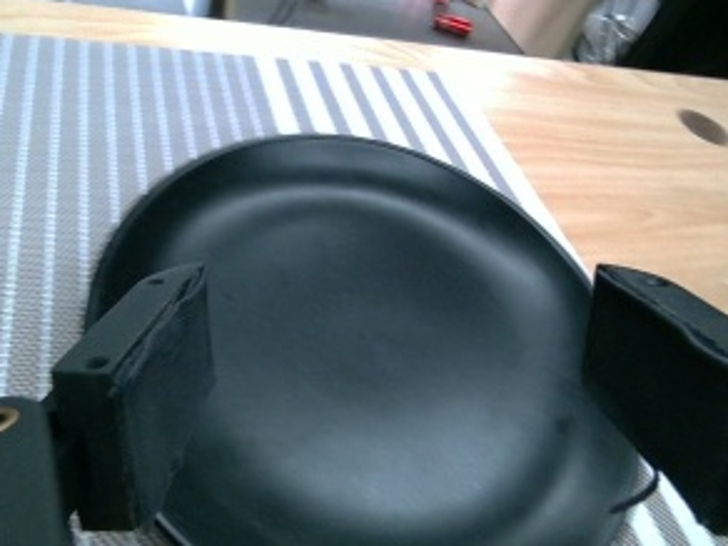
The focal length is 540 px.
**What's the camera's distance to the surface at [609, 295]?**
About 9.6 centimetres

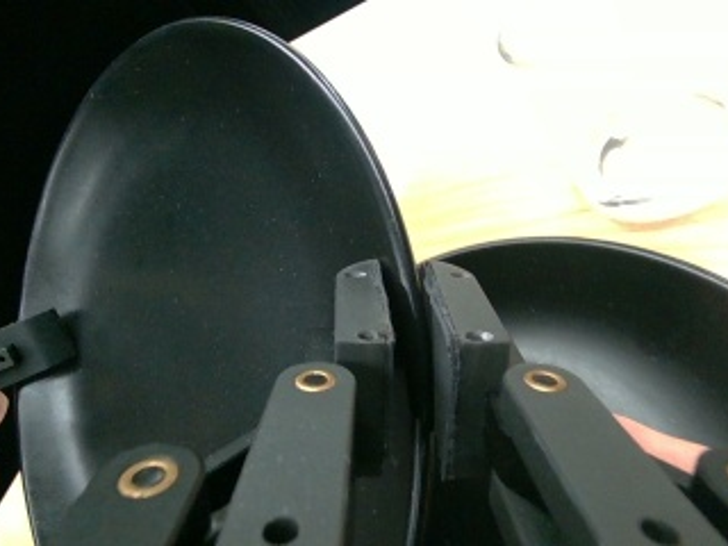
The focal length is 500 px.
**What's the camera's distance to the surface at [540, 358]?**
About 18.0 centimetres

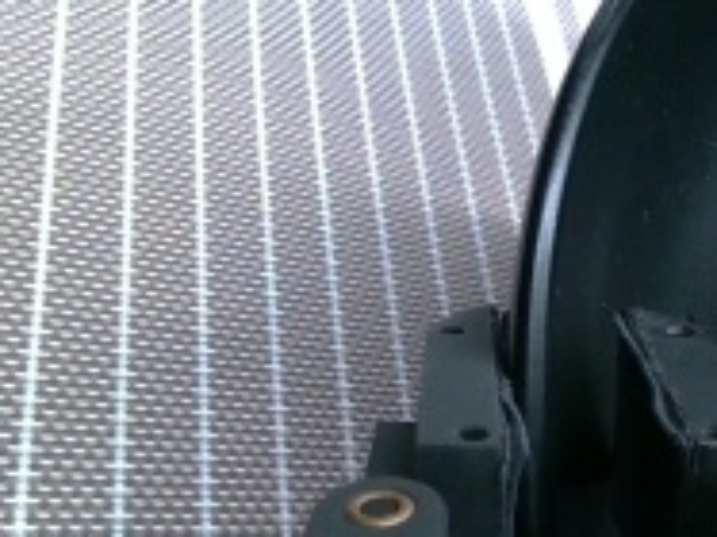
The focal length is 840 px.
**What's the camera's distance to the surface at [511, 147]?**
About 21.6 centimetres

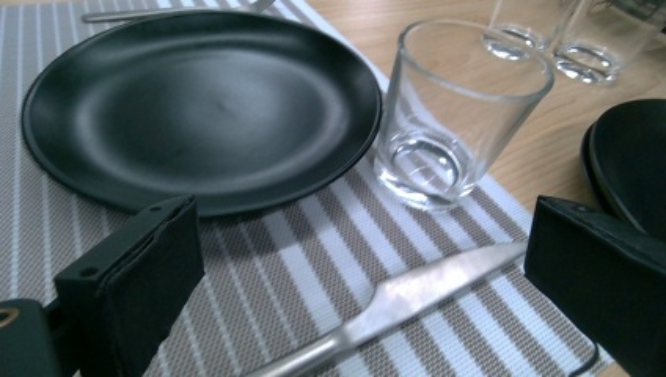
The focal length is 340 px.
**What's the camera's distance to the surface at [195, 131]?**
About 22.0 centimetres

